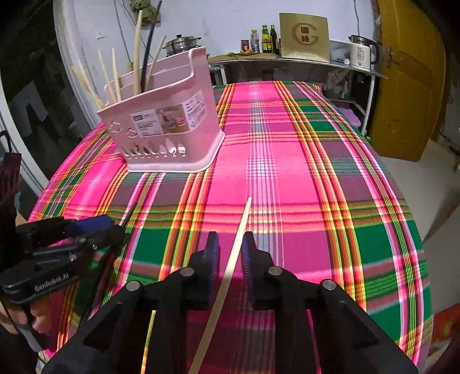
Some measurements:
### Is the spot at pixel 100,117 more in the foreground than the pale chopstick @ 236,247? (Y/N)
N

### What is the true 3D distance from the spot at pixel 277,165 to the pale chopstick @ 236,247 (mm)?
around 108 mm

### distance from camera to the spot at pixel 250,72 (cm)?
around 114.9 cm

